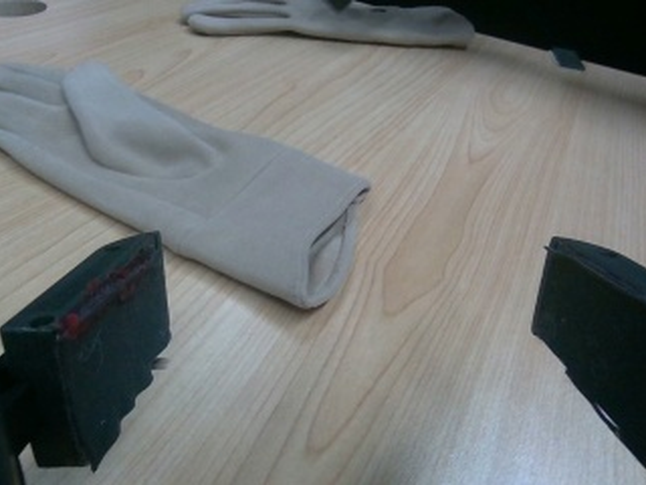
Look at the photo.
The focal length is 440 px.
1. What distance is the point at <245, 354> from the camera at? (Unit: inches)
5.8in
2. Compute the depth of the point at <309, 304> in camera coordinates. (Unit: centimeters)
15.9cm
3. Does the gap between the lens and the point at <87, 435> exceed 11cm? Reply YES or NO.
NO
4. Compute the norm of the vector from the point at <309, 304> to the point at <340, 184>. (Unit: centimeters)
7.3cm
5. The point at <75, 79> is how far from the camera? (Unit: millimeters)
231mm
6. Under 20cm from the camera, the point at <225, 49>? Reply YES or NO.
NO
